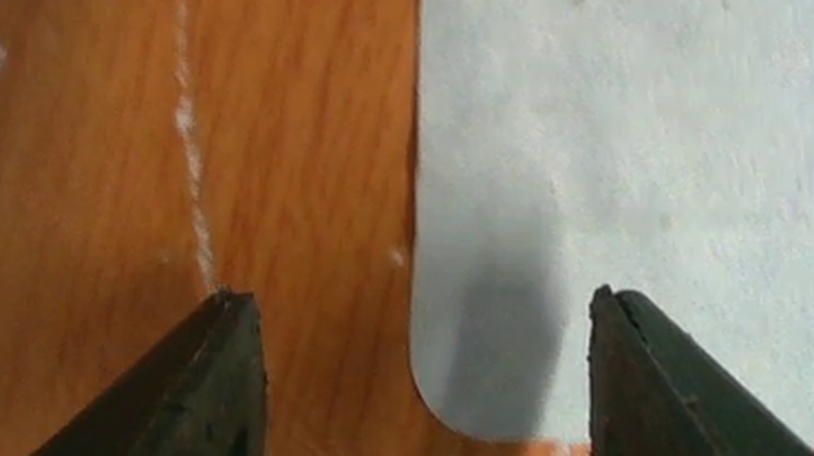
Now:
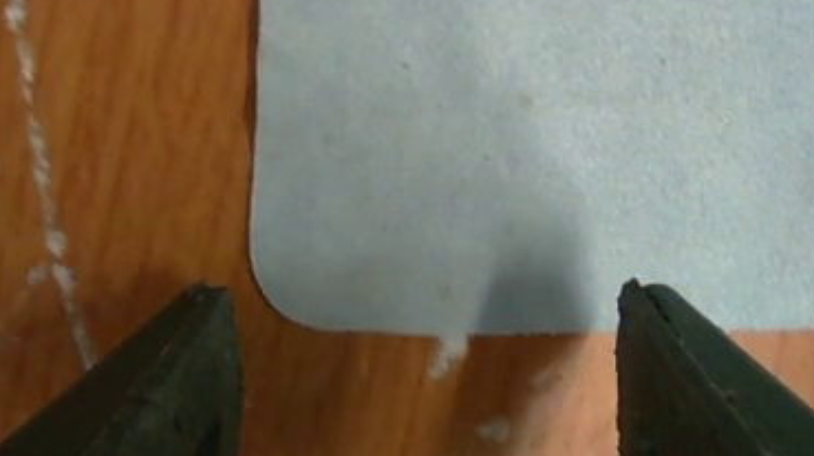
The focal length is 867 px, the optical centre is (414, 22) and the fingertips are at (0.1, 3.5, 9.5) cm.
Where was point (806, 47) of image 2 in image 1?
out of view
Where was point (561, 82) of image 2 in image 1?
[699, 204]
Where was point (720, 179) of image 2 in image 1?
out of view
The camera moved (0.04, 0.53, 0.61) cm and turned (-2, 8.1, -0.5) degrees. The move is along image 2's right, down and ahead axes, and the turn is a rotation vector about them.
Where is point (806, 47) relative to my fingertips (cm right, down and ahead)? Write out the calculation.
In image 1: out of view, so can't triangulate
Estimated depth: about 10.7 cm
Right of the camera = (x - centre x) * depth / focal length = (806 - 414) * 10.7 / 867 = 4.8 cm
Down from the camera = (y - centre y) * depth / focal length = (47 - 22) * 10.7 / 867 = 0.3 cm
From the fingertips = (right, down, depth) - fingertips = (4.8, 0.3, 10.7) - (0.1, 3.5, 9.5) = (4.7, -3.2, 1.2) cm
Would closing now pinch that exact spot? no
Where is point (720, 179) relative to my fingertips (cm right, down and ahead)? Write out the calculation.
In image 1: out of view, so can't triangulate
Estimated depth: about 10.6 cm
Right of the camera = (x - centre x) * depth / focal length = (720 - 414) * 10.6 / 867 = 3.7 cm
Down from the camera = (y - centre y) * depth / focal length = (179 - 22) * 10.6 / 867 = 1.9 cm
From the fingertips = (right, down, depth) - fingertips = (3.7, 1.9, 10.6) - (0.1, 3.5, 9.5) = (3.6, -1.6, 1.1) cm
Would closing now pinch that exact spot? no
